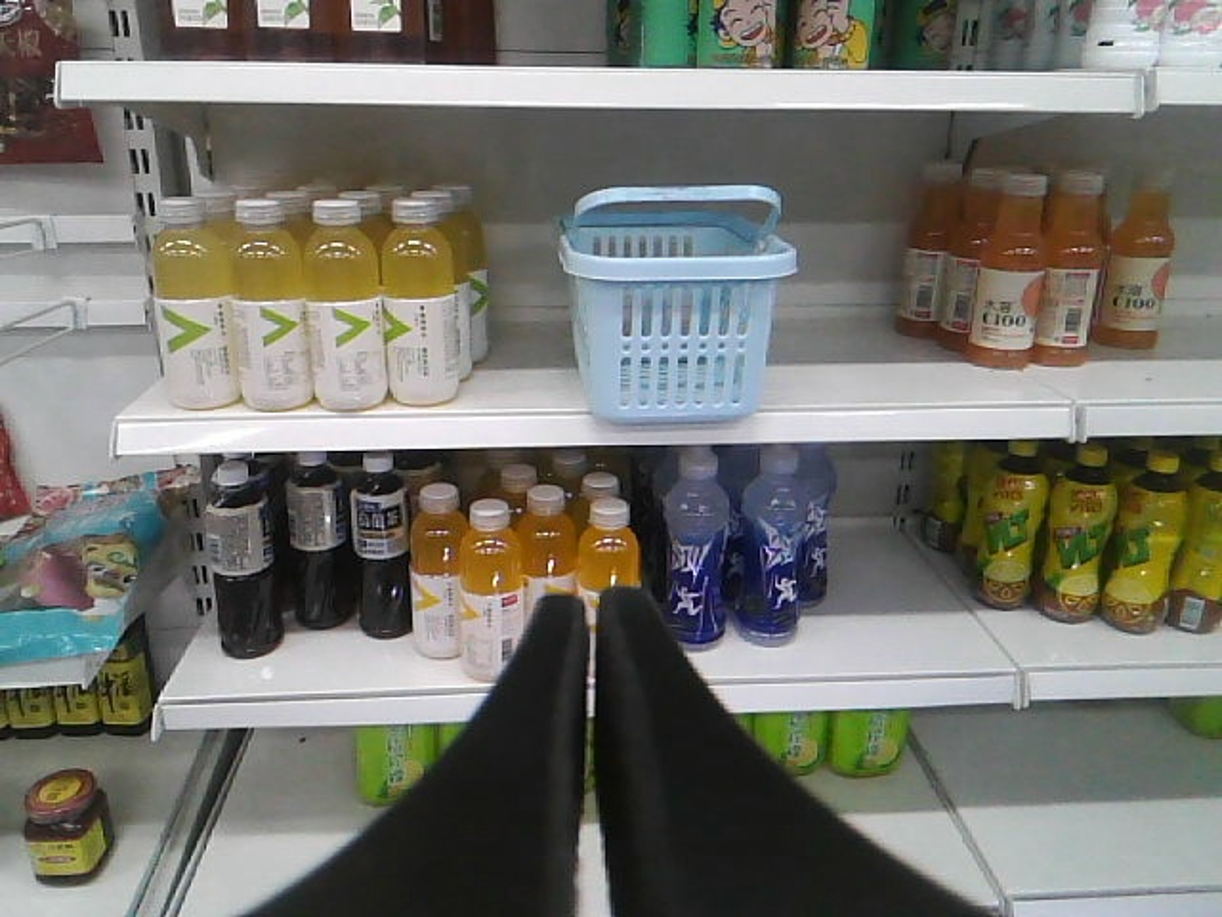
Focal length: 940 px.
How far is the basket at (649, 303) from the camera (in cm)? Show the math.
Real span: about 17.0 cm
Opposite edges: (571, 303), (772, 303)
Apparent span = 772 - 571 = 201 px
Distance = focal length * real span / apparent span = 940 * 17.0 / 201 = 79.5 cm
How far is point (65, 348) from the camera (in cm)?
117.9
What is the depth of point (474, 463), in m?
1.052
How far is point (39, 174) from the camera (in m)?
1.096
